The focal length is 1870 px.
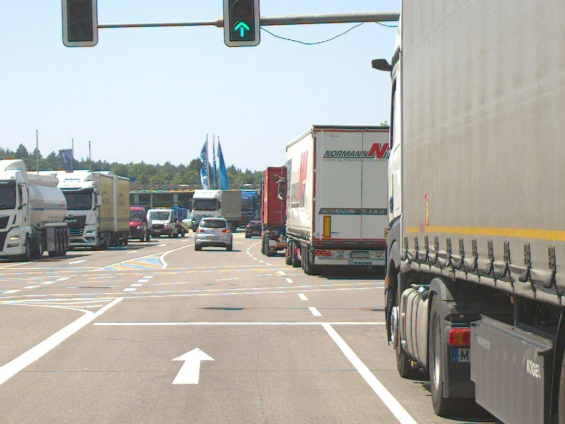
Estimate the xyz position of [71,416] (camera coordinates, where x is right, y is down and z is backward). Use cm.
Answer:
(-170, 163, -1500)

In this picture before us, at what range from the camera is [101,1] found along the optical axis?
3380 centimetres

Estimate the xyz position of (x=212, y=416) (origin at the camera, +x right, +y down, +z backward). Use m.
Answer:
(-0.56, 1.63, -14.95)

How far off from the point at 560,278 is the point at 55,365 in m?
11.6

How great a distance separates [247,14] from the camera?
33178 millimetres

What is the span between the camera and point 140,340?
24.2m

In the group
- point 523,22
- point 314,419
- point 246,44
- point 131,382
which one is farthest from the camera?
point 246,44

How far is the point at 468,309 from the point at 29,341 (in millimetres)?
11211

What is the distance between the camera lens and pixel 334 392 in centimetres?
1701

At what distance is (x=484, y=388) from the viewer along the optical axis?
538 inches

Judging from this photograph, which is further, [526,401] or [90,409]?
[90,409]

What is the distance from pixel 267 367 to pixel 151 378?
183 cm

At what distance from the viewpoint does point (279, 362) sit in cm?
2036

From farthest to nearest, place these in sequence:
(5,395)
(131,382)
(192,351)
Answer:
(192,351)
(131,382)
(5,395)

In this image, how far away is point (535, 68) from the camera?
10.2 meters

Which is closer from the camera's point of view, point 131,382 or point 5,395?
point 5,395

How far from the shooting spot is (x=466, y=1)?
42.6 feet

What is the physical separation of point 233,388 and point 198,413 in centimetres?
230

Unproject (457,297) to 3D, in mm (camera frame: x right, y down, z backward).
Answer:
(1329, 649, -14202)

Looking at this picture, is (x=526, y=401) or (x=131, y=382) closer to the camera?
(x=526, y=401)

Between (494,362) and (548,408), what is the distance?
136 inches

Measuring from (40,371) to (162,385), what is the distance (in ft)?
6.35

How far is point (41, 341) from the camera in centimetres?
2386
